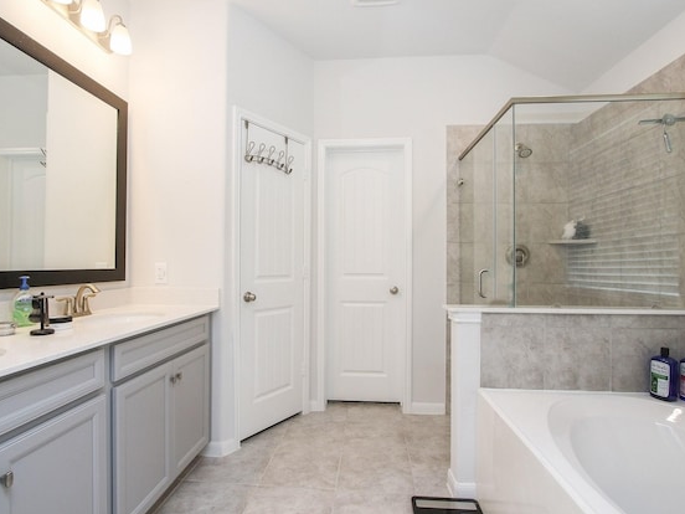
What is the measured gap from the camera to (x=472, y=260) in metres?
2.66

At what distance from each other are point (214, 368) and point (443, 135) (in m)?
2.39

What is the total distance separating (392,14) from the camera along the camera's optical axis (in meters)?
2.42

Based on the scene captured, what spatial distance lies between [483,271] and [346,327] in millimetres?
1210

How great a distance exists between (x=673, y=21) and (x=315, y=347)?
2.90 metres

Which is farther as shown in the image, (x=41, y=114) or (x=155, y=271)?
(x=155, y=271)

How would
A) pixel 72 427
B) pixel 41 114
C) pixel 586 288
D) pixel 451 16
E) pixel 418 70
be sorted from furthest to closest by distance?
pixel 418 70, pixel 451 16, pixel 586 288, pixel 41 114, pixel 72 427

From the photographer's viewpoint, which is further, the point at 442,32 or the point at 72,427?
the point at 442,32

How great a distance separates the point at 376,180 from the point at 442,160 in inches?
21.4

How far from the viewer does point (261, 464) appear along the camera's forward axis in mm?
2066

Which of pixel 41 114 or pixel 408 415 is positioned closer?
pixel 41 114

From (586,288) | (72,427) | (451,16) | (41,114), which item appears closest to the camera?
(72,427)

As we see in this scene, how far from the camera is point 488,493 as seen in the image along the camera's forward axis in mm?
1603

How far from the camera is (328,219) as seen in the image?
3027 mm

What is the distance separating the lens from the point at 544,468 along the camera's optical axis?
3.64 feet

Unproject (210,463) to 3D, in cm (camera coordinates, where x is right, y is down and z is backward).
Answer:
(-76, 119, -207)

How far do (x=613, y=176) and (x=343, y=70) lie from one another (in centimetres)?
206

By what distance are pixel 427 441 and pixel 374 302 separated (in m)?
1.08

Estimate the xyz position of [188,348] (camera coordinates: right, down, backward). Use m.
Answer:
(-0.82, 0.48, -1.89)

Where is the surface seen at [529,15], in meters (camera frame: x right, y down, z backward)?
(1.19, -1.55, -2.34)

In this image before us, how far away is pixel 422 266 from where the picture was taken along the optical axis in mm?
2908

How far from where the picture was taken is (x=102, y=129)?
2.00 meters
